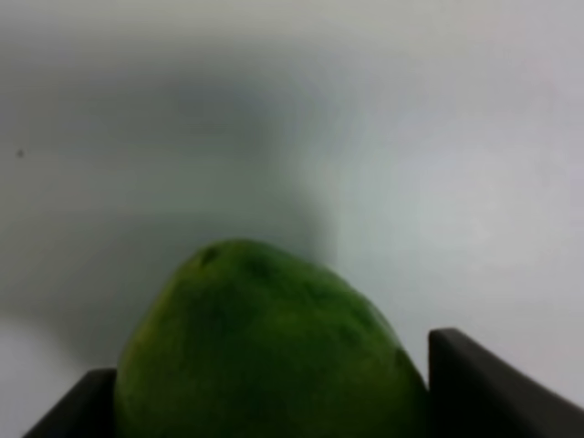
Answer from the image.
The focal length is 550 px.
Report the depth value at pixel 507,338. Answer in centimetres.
14.1
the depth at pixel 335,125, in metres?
0.117
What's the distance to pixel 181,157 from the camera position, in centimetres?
11.3
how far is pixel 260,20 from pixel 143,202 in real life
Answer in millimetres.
43
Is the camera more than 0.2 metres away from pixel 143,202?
No.
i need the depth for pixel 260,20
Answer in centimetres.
10.7
